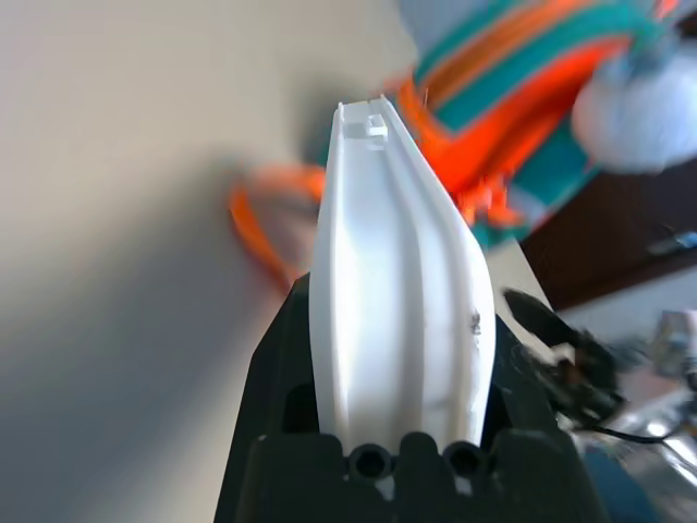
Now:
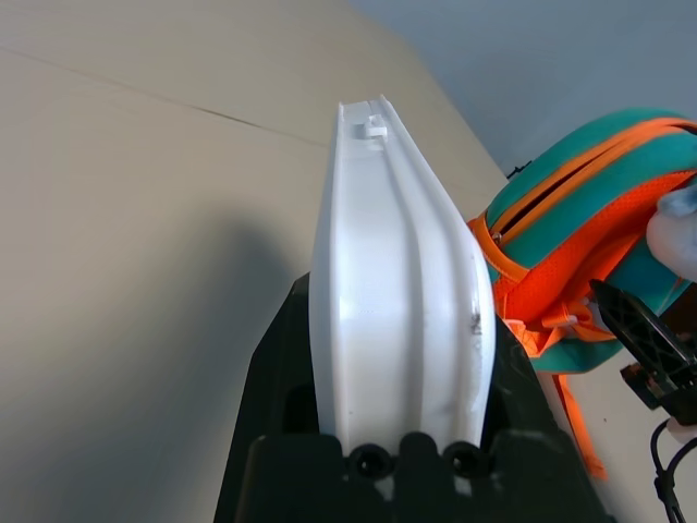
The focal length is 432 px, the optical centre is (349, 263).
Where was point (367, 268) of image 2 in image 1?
moved
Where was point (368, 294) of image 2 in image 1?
moved
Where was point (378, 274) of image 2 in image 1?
moved
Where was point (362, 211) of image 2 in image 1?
moved
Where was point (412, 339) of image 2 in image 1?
moved
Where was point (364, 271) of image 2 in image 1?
moved
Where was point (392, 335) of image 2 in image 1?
moved
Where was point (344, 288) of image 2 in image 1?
moved
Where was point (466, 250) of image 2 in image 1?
on the gripper
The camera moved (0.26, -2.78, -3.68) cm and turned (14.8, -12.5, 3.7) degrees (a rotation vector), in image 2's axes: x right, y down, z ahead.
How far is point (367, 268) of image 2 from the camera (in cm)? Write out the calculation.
Same point in image 1: it moved, so can't triangulate
Estimated depth ~ 8.1 cm
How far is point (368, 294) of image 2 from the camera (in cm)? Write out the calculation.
Same point in image 1: it moved, so can't triangulate
Estimated depth ~ 7.9 cm
